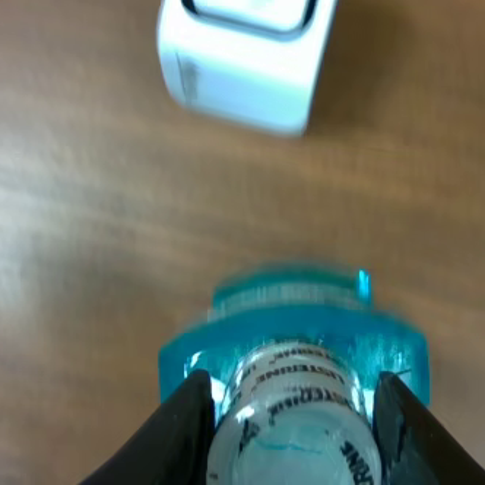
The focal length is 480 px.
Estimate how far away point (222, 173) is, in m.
0.30
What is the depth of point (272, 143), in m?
0.30
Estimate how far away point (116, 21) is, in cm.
32.1
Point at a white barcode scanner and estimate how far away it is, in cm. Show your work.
Pixel: (247, 8)
Opposite edges: (161, 10), (324, 50)
Apparent span = sqrt((324 - 161)^2 + (50 - 10)^2) = 168 px
True span ≈ 8.9 cm
Depth = focal length * true span / apparent span = 480 * 8.9 / 168 = 25.4 cm
